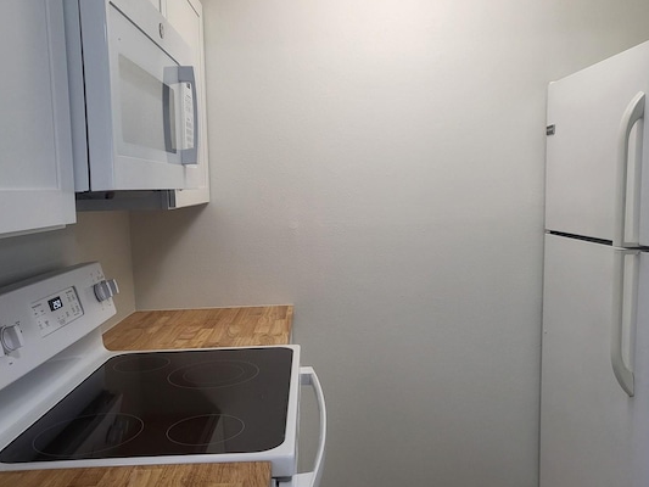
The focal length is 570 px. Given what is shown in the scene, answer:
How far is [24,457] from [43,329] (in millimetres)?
279

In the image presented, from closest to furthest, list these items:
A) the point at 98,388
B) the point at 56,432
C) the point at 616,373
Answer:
1. the point at 56,432
2. the point at 98,388
3. the point at 616,373

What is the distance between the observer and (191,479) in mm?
968

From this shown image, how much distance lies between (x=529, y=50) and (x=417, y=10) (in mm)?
463

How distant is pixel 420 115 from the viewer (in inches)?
89.4

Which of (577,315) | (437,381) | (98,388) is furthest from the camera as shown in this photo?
(437,381)

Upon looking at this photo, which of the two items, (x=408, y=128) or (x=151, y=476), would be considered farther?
(x=408, y=128)

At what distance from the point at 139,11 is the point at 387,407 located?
5.91ft

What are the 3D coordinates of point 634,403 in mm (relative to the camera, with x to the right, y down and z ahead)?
(903, 466, 1694)

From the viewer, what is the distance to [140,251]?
2.30 meters

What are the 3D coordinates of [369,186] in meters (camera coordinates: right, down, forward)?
(0.18, -0.23, 2.29)

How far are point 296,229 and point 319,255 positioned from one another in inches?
5.5

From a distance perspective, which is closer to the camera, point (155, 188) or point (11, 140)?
point (11, 140)

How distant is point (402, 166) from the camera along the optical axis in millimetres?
2291

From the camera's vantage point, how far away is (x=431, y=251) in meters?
2.33

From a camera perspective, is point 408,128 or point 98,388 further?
point 408,128

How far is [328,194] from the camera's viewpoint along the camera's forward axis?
229 cm

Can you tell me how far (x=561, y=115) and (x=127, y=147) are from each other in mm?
1622

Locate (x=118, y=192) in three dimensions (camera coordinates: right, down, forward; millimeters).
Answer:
(-531, -130, 1465)

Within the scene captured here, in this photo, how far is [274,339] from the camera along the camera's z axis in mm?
1842

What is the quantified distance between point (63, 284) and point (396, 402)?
1.48m

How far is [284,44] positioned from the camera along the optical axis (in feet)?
7.32

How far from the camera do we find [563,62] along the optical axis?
226cm
